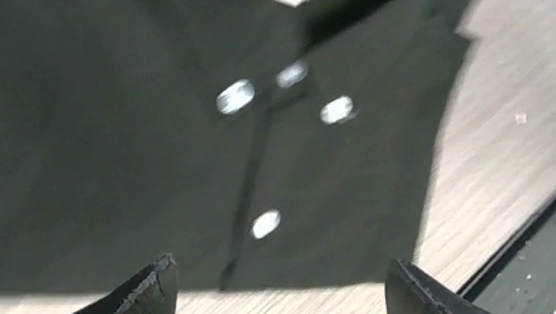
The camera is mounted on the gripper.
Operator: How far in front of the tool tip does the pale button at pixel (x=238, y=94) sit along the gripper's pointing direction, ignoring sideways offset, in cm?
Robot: 12.0 cm
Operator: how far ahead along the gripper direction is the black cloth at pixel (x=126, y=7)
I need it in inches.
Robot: 4.9 in
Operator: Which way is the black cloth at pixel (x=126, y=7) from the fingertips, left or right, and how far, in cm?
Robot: 6.9 cm left
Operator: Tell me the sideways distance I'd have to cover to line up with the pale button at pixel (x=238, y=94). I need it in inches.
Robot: 1.0 in left
